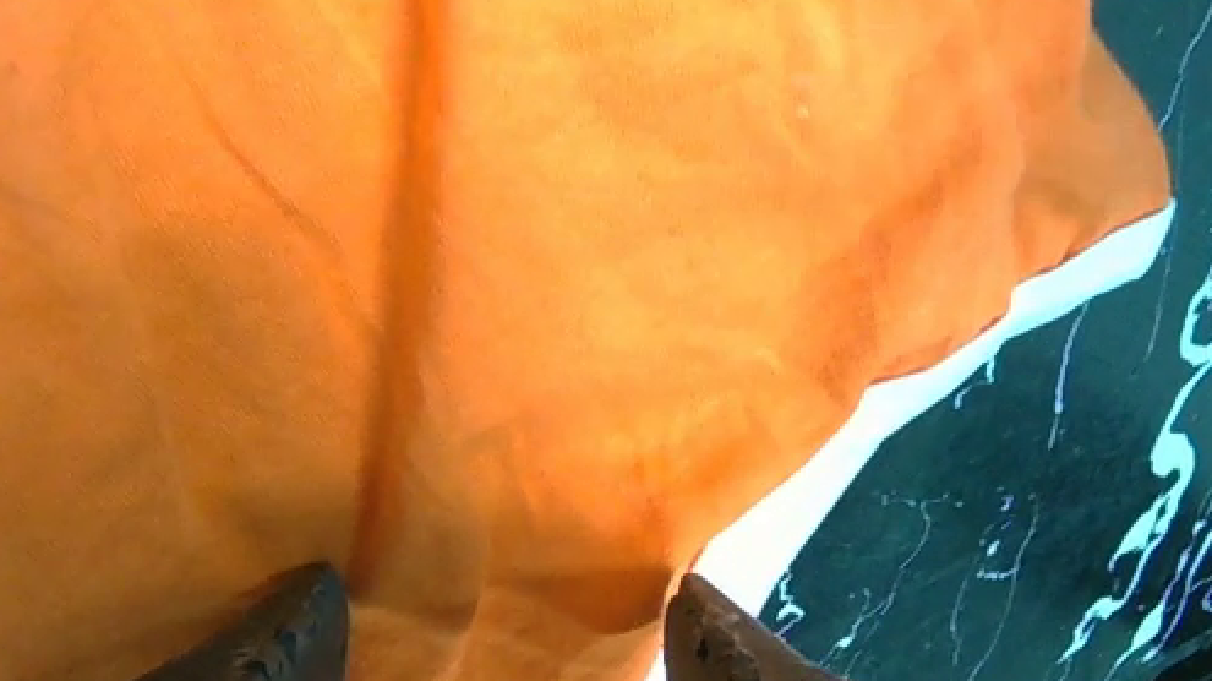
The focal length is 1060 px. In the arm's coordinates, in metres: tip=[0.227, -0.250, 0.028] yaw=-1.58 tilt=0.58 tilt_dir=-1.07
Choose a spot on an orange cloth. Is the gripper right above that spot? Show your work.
Orange cloth: at (143, 233)
Going straight down, the gripper lands at: (500, 589)
Error right in the image ≈ -0.037 m
Error up in the image ≈ 0.058 m
Image right, in the arm's axes = (cos(yaw), sin(yaw)) = (cos(-1.58), sin(-1.58)) = (-0.009, -1.000)
Image up, in the arm's axes = (-sin(yaw), cos(yaw)) = (1.000, -0.009)
Move = error right · image right + error up · image up = -0.037 · (-0.009, -1.000) + 0.058 · (1.000, -0.009) = (0.058, 0.036) m
New position = tip + move = (0.227, -0.250) + (0.058, 0.036) = (0.285, -0.214) m
Length of the move = √(0.058² + 0.036²) = 0.068 m
Lined up (within 0.02 m)? 0.068 ≥ 0.02, so no
